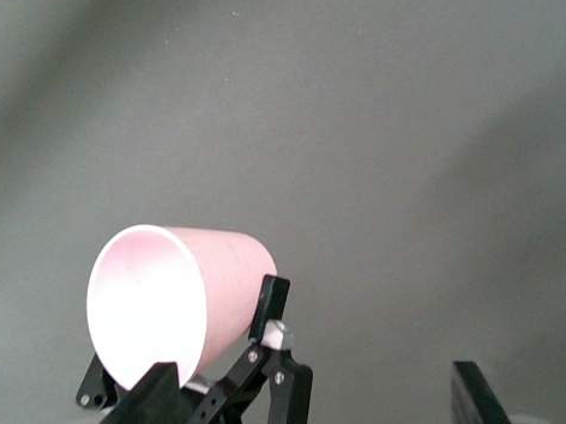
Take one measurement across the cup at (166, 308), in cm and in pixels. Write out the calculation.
Physical size ≈ 8.4 cm
Edges: (87, 303), (252, 315)
Size in the image = √((252 - 87)² + (315 - 303)²) = 165 px
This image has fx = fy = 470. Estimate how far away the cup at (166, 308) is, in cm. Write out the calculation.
Distance from the camera = focal length · physical size / size in the image = 470 · 8.4 / 165 = 23.9 cm
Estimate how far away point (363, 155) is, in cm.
60.9
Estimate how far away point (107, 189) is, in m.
0.685
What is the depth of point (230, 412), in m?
0.239
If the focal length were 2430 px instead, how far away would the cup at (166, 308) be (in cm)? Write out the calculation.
Distance from the camera = focal length · physical size / size in the image = 2430 · 8.4 / 165 = 123.7 cm
